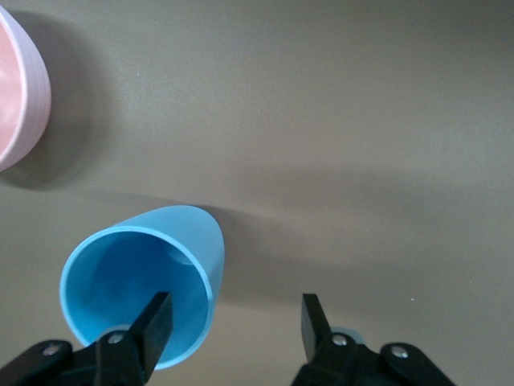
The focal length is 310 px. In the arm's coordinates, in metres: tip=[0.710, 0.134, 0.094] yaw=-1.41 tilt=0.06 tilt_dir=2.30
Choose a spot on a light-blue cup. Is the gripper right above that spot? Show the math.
Light-blue cup: pixel (95, 295)
Spot straight below the gripper: (250, 248)
Offset right in the image ≈ -0.083 m
Offset up in the image ≈ 0.002 m
Image right, in the arm's axes = (cos(yaw), sin(yaw)) = (cos(-1.41), sin(-1.41)) = (0.160, -0.987)
Image up, in the arm's axes = (-sin(yaw), cos(yaw)) = (0.987, 0.160)
Move = offset right · image right + offset up · image up = -0.083 · (0.160, -0.987) + 0.002 · (0.987, 0.160) = (-0.011, 0.082) m
Target = tip + move = (0.710, 0.134) + (-0.011, 0.082) = (0.699, 0.216) m
Length of the move = √((-0.011)² + 0.082²) = 0.083 m
Lined up (within 0.02 m)? 0.083 ≥ 0.02, so no
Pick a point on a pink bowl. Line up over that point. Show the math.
Pink bowl: pixel (26, 96)
Spot straight below the gripper: (250, 248)
Offset right in the image ≈ -0.128 m
Offset up in the image ≈ 0.116 m
Image right, in the arm's axes = (cos(yaw), sin(yaw)) = (cos(-1.41), sin(-1.41)) = (0.160, -0.987)
Image up, in the arm's axes = (-sin(yaw), cos(yaw)) = (0.987, 0.160)
Move = offset right · image right + offset up · image up = -0.128 · (0.160, -0.987) + 0.116 · (0.987, 0.160) = (0.094, 0.145) m
Target = tip + move = (0.710, 0.134) + (0.094, 0.145) = (0.804, 0.279) m
Length of the move = √(0.094² + 0.145²) = 0.173 m
Lined up already (within 0.02 m)? 0.173 ≥ 0.02, so no
